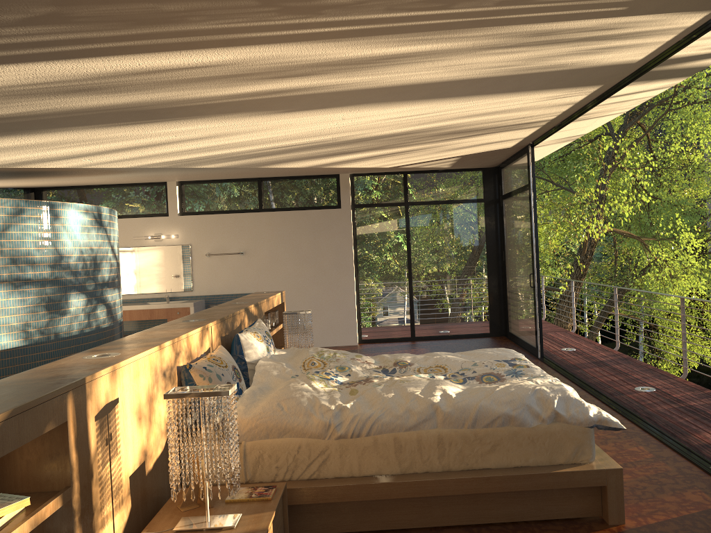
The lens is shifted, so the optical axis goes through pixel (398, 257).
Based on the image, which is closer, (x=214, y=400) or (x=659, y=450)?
(x=214, y=400)

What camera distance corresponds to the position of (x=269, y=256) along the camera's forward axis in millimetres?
8793

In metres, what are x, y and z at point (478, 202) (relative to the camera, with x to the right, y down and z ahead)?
(1.18, -0.81, 8.99)

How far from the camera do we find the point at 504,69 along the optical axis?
3.37 meters

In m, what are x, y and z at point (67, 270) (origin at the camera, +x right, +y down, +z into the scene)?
(-1.97, 0.08, 3.66)

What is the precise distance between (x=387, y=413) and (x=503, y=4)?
1.92 meters

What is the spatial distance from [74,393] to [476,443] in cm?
179

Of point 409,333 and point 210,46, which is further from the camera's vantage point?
point 409,333

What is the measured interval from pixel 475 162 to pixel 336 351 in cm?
440

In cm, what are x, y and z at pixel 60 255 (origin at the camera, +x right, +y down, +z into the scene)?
(-199, -1, 362)

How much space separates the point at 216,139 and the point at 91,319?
140cm

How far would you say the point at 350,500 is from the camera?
286cm

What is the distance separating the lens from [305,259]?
8.81 m

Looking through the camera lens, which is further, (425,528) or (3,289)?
(3,289)

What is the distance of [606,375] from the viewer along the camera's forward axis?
6048 mm

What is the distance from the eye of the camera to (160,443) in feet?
8.89

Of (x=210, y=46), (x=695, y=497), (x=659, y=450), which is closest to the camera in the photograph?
(x=210, y=46)

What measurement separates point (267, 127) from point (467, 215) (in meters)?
5.69

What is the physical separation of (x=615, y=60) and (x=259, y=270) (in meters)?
6.21

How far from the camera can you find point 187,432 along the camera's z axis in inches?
90.0

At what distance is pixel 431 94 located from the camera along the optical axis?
11.8ft

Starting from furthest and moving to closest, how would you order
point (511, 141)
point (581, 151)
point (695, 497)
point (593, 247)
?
point (581, 151)
point (593, 247)
point (511, 141)
point (695, 497)

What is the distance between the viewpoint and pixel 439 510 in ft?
9.69
